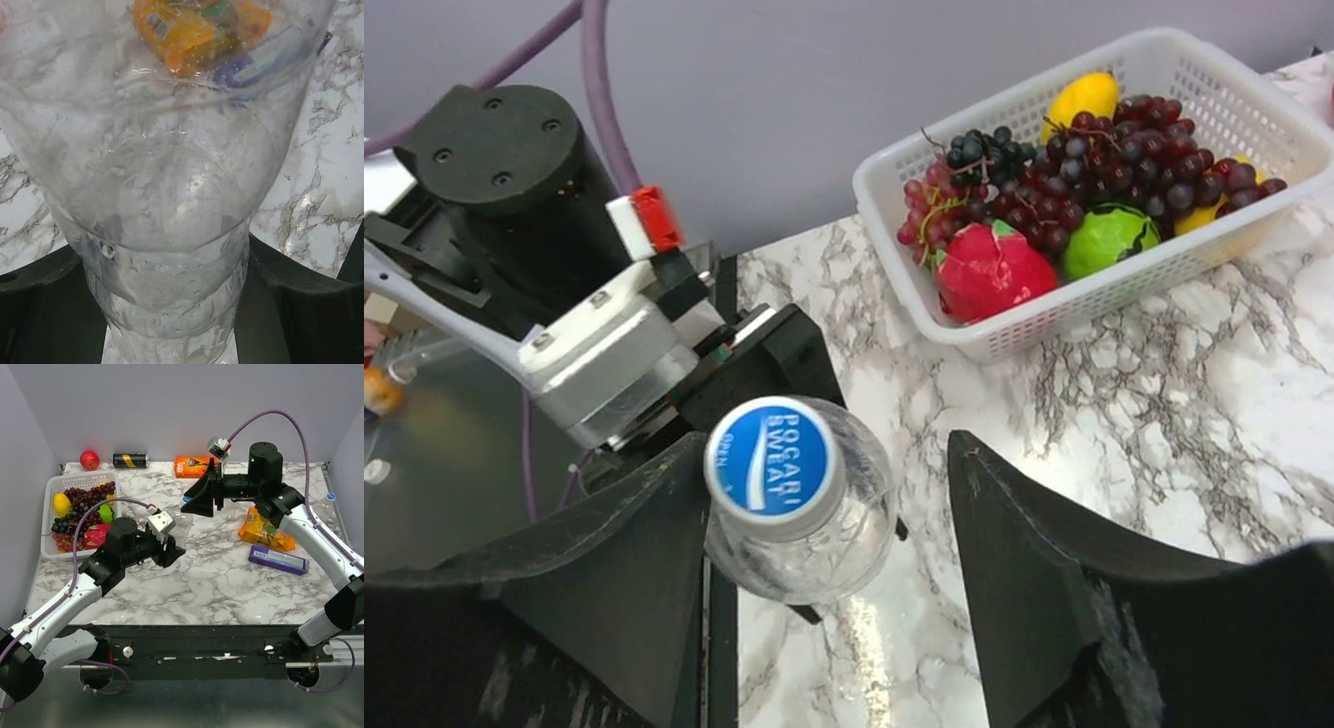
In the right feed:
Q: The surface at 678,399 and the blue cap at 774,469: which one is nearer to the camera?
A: the blue cap at 774,469
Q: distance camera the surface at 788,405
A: approx. 12.9 centimetres
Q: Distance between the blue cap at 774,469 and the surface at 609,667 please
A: approx. 4.8 centimetres
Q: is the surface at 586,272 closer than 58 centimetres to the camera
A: yes
